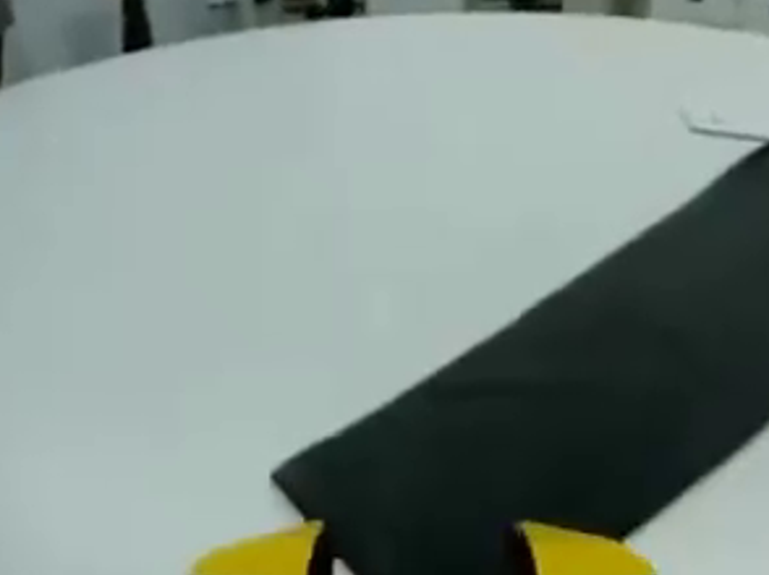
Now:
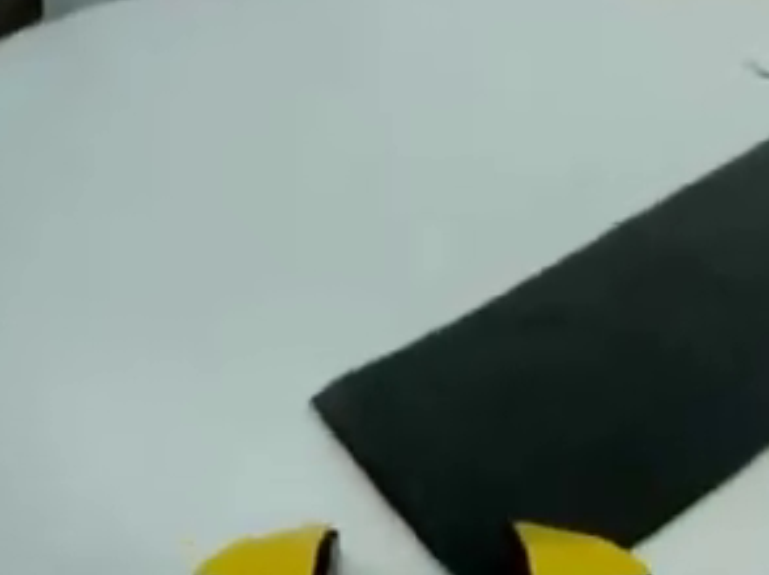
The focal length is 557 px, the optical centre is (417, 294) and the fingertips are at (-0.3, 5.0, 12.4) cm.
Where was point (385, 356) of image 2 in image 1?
[343, 430]
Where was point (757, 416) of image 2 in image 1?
[692, 452]
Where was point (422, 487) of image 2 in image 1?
[387, 541]
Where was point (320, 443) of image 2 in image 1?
[283, 511]
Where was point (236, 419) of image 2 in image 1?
[206, 488]
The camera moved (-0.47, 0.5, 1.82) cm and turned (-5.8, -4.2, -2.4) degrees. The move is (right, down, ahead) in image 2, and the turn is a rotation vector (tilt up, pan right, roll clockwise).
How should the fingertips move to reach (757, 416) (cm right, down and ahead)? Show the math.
Same point in image 1: (692, 452)
Lens distortion: too large to triangulate
Estimated depth ~ 14.2 cm
Right of the camera ~ 10.2 cm
Down from the camera ~ 3.7 cm
From the fingertips = (right, down, depth) - fingertips = (10.2, 3.7, 14.2) - (-0.3, 5.0, 12.4) = (10.5, -1.3, 1.8) cm
Between the fingers? no
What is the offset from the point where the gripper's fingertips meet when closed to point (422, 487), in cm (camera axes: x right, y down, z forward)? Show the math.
Same point in image 1: (387, 541)
Lens distortion: too large to triangulate
Estimated depth ~ 14.0 cm
Right of the camera ~ 0.1 cm
Down from the camera ~ 5.1 cm
From the fingertips = (right, down, depth) - fingertips = (0.1, 5.1, 14.0) - (-0.3, 5.0, 12.4) = (0.4, 0.1, 1.6) cm
Between the fingers? no
